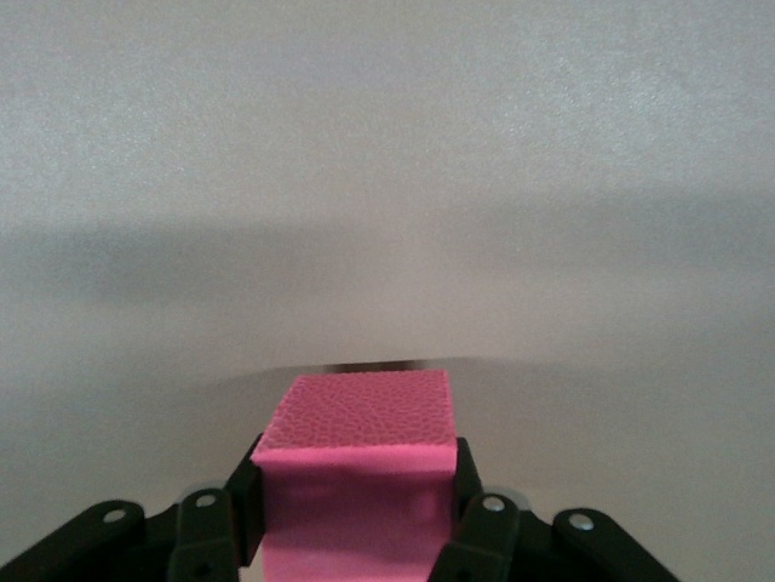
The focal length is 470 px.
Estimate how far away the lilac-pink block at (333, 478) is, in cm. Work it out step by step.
Physical size ≈ 5.3 cm
Opposite edges: (264, 481), (453, 474)
Size in pixels = sqrt((453 - 264)^2 + (481 - 474)^2) = 189 px
Distance = focal length * physical size / size in pixels = 470 * 5.3 / 189 = 13.2 cm
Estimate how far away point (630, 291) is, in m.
0.198
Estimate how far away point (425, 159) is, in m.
0.184
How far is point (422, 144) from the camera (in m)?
0.183
